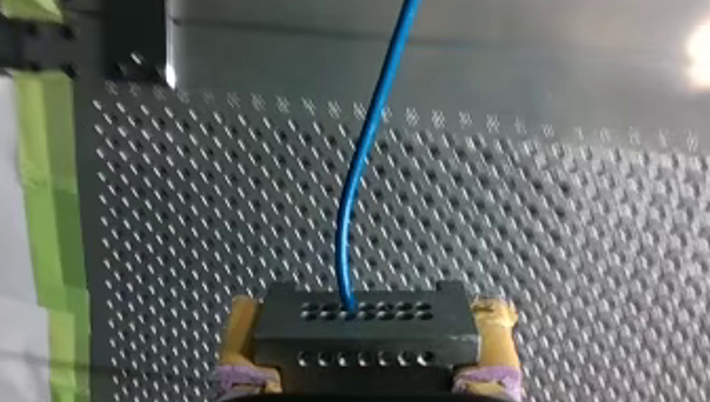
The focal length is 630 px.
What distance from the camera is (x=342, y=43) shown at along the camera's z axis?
0.469m

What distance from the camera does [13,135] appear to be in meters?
0.533

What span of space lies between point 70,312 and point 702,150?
1.766 feet

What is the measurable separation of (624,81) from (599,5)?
2.16 inches

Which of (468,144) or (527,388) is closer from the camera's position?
(468,144)

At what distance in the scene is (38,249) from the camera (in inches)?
22.17

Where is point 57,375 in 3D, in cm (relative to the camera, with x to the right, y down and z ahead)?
(-28.3, 16.7, 60.3)

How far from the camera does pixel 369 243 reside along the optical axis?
0.512m

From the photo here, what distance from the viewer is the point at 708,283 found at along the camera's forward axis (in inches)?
18.79

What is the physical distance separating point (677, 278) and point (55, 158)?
0.505m

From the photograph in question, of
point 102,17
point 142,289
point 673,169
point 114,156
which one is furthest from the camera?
point 142,289

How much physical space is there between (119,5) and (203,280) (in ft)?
0.749

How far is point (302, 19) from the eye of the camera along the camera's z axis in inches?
18.47

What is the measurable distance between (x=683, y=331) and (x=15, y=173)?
56.0 cm

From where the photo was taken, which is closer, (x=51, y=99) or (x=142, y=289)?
(x=51, y=99)

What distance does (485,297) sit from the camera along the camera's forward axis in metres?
0.510

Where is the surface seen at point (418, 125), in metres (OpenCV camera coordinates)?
(0.047, -0.057, 0.477)

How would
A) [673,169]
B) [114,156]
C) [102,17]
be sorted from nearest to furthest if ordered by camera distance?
[673,169] < [102,17] < [114,156]

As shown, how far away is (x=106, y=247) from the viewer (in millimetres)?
551

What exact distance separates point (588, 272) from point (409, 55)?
0.708 feet

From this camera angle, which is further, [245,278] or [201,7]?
[245,278]

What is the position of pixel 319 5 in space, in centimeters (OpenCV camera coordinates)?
(-2.6, -14.1, 46.4)

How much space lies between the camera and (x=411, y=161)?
0.486m
